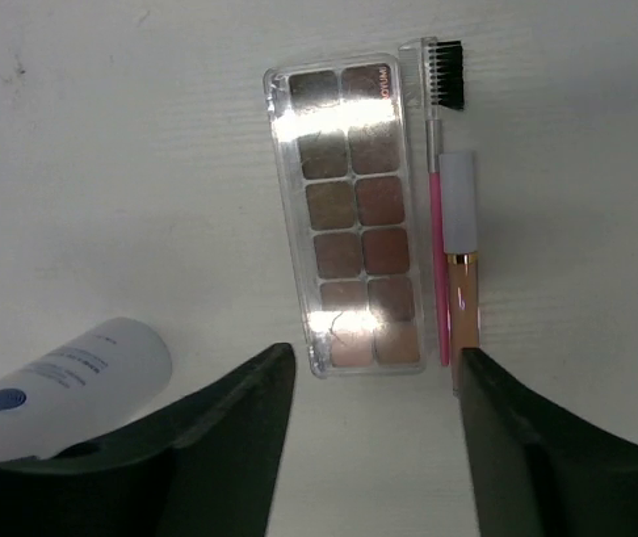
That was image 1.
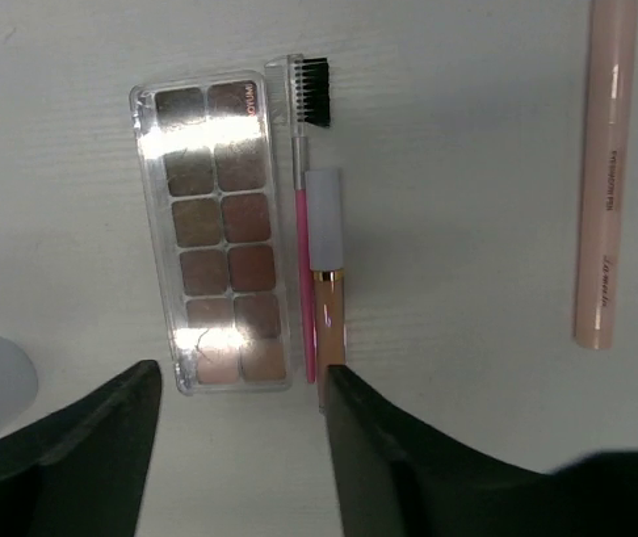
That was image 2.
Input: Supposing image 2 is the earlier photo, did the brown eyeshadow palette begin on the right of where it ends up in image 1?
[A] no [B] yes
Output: [A]
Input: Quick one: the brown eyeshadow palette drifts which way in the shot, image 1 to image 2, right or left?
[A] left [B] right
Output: [A]
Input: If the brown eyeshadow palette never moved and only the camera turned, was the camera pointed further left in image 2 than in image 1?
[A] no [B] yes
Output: [A]
